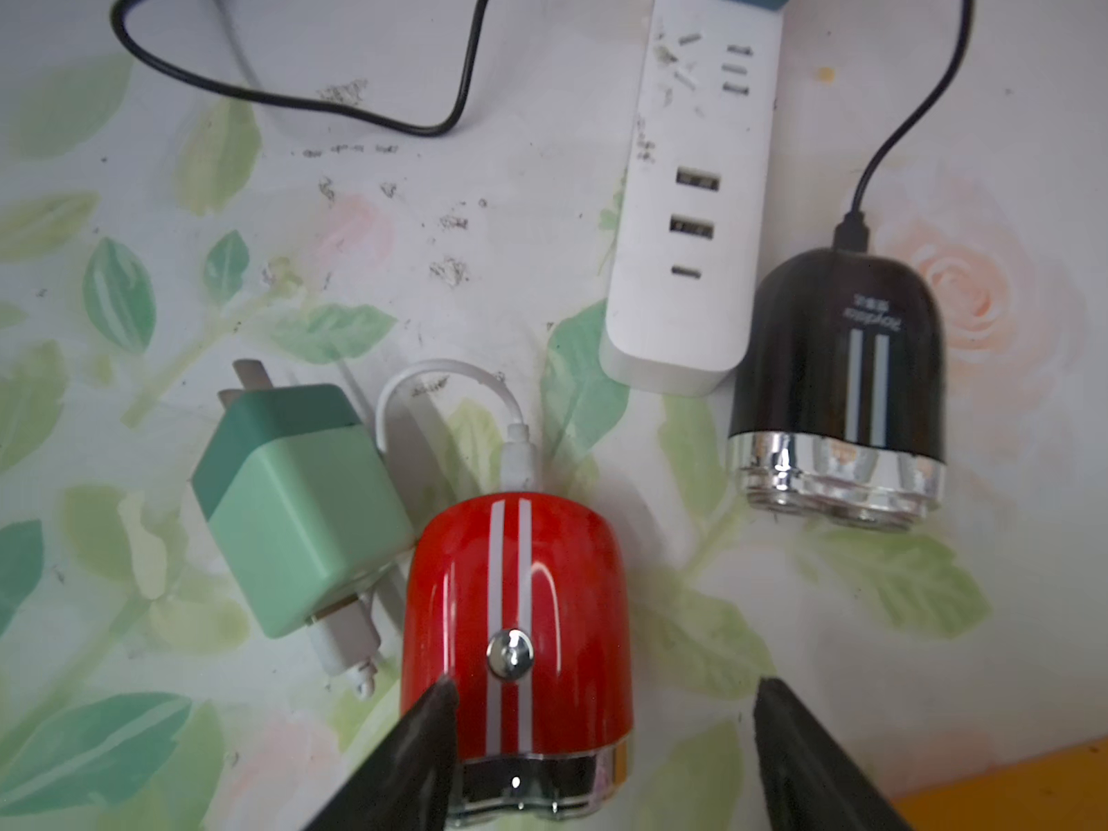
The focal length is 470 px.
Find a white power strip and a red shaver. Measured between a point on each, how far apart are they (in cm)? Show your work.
White power strip: pixel (690, 226), depth ≈ 13.3 cm
Red shaver: pixel (514, 590), depth ≈ 10.1 cm
Offset across the image ≈ 9.7 cm
Depth offset = 13.3 - 10.1 = 3.2 cm
Distance = √(offset across the image² + depth offset²) = √(9.7² + 3.2²) = 10.2 cm
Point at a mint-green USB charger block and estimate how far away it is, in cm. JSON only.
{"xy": [292, 486], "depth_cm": 10.4}
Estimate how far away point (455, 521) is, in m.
0.108
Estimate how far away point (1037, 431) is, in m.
0.155
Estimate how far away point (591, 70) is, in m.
0.166
